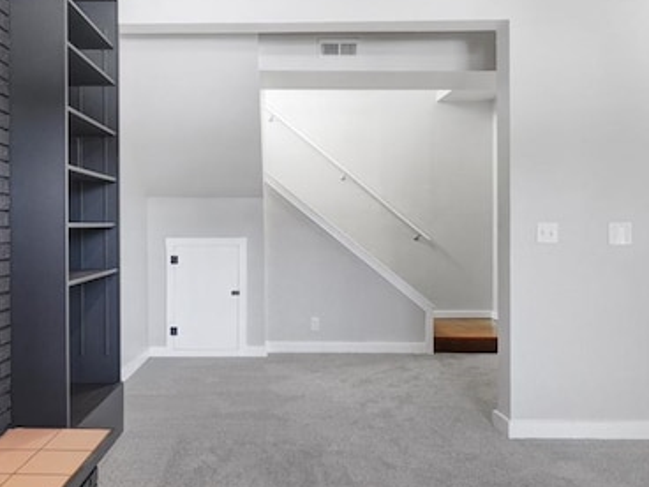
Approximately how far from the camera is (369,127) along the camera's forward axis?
6.55 m

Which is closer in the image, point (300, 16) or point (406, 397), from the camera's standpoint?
point (300, 16)

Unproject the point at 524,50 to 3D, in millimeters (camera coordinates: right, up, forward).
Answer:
(1090, 1074, 3338)

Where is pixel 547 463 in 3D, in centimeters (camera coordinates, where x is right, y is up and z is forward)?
(108, -108, 301)

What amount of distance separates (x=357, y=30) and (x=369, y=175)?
10.7 ft

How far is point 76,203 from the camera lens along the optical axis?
2.87 metres

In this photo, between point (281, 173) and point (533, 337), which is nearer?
point (533, 337)

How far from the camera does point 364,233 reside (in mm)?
6533

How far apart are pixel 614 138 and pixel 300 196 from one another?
3.45 metres

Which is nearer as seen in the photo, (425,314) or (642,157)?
(642,157)

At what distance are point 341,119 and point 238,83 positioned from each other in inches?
109

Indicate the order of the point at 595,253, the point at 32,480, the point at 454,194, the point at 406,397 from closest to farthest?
1. the point at 32,480
2. the point at 595,253
3. the point at 406,397
4. the point at 454,194

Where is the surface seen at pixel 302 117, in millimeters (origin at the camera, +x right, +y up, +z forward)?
(-271, 1425, 6476)

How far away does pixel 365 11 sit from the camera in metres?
3.24

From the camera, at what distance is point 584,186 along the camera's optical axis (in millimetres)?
3383

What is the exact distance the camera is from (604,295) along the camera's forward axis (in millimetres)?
3410

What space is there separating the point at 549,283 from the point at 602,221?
0.45 meters

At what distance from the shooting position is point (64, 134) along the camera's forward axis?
2.16 metres

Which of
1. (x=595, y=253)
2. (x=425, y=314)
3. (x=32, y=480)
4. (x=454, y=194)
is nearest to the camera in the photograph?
(x=32, y=480)

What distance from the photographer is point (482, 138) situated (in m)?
6.71

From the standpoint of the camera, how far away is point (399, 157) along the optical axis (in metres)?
6.61

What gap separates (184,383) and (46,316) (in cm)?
217

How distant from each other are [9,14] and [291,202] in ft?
11.1
